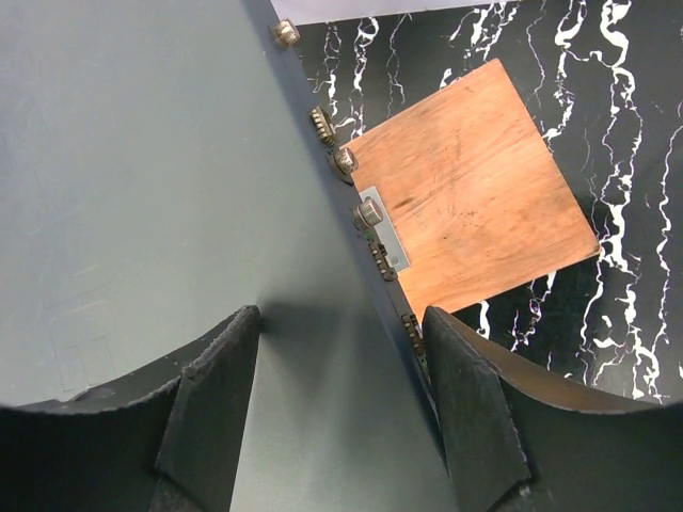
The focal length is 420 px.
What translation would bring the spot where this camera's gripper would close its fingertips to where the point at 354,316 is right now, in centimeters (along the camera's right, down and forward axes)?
(0.5, -0.1, -1.4)

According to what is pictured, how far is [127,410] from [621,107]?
1.557ft

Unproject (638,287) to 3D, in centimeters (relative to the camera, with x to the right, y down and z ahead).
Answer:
(26.7, 2.5, 37.8)

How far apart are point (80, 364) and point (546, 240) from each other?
0.38 meters

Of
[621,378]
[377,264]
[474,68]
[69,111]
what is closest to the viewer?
[377,264]

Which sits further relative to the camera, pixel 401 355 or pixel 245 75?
pixel 245 75

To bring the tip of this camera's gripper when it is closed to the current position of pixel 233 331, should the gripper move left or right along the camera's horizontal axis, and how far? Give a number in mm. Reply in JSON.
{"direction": "left", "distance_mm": 29}

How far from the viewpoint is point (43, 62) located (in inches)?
8.65

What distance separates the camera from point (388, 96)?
0.48m

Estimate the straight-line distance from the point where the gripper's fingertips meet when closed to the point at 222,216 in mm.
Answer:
60

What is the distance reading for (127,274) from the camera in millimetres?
183

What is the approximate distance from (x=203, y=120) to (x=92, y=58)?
0.09 meters

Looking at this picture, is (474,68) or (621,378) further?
(474,68)

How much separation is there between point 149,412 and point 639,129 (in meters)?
0.47

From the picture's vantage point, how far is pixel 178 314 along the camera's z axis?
169mm

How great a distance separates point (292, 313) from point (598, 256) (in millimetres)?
356

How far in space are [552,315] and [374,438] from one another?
332mm

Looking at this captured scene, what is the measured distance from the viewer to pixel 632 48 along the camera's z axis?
39.3 centimetres

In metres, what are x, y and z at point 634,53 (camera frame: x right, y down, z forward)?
(0.274, -0.196, 0.392)

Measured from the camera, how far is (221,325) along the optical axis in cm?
12.2

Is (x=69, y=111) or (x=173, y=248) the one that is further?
(x=69, y=111)

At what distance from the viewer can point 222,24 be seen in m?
0.17

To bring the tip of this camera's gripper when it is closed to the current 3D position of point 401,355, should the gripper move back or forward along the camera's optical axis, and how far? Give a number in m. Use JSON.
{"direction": "back", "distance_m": 0.019}

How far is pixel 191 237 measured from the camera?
0.17 m

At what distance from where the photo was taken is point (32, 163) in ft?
0.72

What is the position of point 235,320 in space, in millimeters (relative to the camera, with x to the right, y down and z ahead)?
(-33, 18, 125)

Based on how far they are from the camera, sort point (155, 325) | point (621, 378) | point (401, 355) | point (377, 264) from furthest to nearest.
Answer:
point (621, 378), point (155, 325), point (377, 264), point (401, 355)
